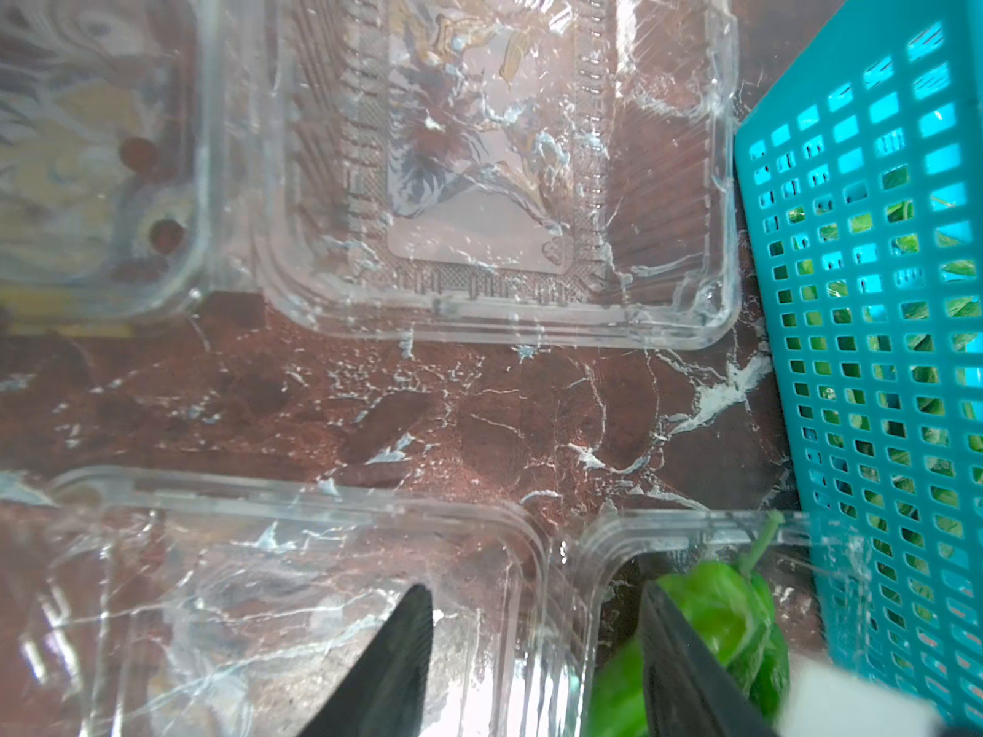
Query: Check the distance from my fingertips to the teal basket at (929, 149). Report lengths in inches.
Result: I'd put it at 6.7 in.
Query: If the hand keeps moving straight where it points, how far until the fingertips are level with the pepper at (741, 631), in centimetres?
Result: 3.2 cm along the approach axis.
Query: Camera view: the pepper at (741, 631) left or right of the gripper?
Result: I'd say right.
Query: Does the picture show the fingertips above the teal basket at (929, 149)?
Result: No.
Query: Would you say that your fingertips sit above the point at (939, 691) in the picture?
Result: Yes.
